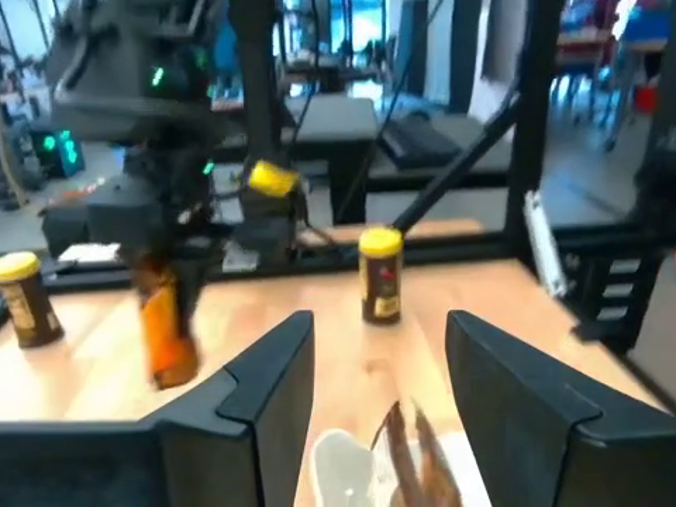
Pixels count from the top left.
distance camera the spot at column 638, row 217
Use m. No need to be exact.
0.72m.
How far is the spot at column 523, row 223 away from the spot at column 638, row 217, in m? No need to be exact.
0.21m.
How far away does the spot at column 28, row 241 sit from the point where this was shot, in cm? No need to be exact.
312cm.
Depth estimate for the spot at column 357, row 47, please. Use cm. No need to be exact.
422cm.
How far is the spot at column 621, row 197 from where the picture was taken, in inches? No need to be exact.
120in.
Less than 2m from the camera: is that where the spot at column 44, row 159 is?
No.
